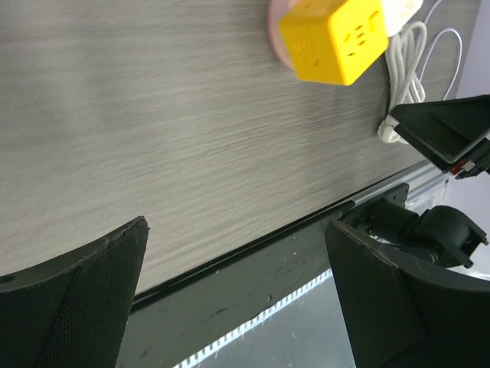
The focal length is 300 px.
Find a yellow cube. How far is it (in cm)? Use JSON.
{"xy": [334, 38], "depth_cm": 21.9}
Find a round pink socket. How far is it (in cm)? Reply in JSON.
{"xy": [272, 30], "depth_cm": 28.3}
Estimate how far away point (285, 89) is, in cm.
31.9
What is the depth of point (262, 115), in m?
0.313
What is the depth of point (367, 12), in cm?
22.8
